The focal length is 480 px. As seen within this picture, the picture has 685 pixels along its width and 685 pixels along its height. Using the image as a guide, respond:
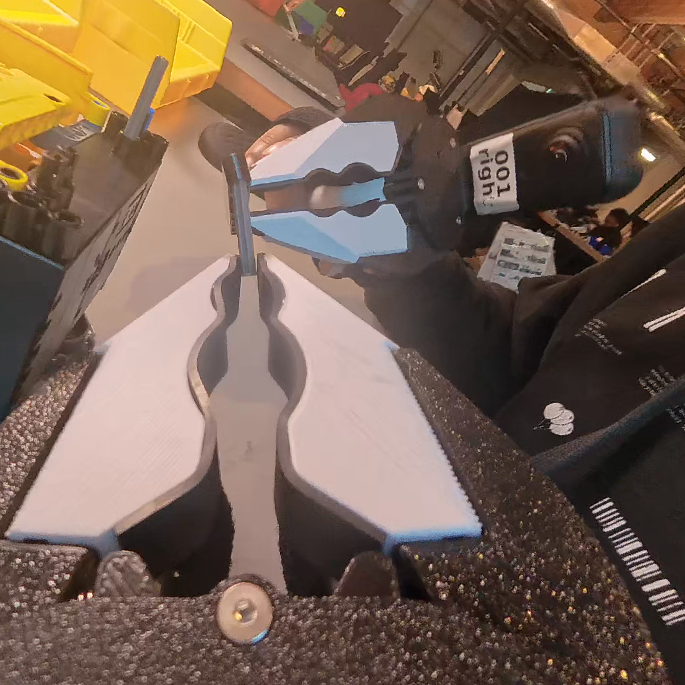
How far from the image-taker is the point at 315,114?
9.71 inches

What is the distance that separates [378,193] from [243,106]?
47.5 centimetres

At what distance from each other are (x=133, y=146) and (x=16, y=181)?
2.89 inches

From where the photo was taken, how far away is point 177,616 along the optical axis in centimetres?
5.1

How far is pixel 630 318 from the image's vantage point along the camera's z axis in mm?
303

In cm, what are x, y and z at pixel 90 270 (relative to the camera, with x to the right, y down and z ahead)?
(-7.3, -2.1, 12.8)

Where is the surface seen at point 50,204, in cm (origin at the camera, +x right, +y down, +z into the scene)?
(-6.3, -3.0, 9.3)

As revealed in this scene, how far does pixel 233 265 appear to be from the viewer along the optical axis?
121mm

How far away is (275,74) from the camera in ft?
2.467

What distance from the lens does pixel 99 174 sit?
0.133 m

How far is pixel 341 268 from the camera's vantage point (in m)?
0.289

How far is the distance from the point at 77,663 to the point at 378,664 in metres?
0.030

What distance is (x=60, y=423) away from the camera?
7.3cm

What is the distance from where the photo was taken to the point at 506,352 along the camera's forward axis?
439 millimetres

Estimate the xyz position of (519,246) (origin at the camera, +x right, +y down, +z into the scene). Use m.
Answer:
(1.050, -0.613, 3.160)
